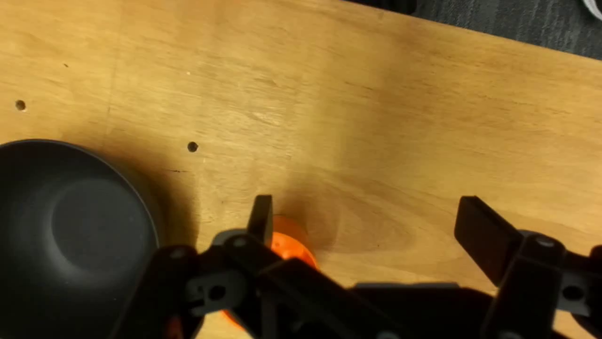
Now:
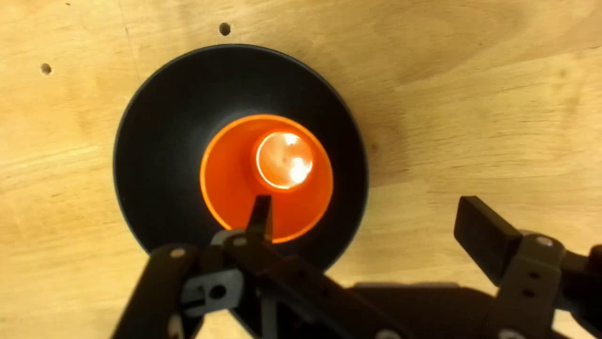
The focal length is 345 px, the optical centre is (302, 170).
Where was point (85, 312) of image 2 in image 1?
out of view
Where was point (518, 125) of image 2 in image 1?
hidden
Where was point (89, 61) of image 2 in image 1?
[63, 117]
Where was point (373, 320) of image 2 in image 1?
on the gripper
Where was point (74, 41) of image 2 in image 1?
[57, 96]
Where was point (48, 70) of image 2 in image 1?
[21, 107]
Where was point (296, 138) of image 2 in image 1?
hidden
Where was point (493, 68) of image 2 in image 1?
[381, 266]
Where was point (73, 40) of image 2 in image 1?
[57, 95]
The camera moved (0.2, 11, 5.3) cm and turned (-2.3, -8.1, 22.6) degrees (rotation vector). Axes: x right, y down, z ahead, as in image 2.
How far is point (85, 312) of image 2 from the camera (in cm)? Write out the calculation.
Match in image 1: out of view, so can't triangulate
Depth ≈ 34.5 cm
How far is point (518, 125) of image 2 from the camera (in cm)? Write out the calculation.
Match in image 1: hidden, so can't triangulate
Depth ≈ 26.5 cm
